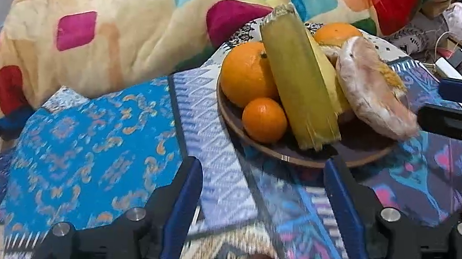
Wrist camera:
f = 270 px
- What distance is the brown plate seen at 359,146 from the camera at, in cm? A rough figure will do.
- around 22 centimetres
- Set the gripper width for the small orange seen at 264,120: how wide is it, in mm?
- around 33 millimetres
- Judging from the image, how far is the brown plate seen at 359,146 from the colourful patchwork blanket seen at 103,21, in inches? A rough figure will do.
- around 19 inches
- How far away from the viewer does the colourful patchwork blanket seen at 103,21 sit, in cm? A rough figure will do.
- around 43 centimetres
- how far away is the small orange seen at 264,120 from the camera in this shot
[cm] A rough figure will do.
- around 20 centimetres
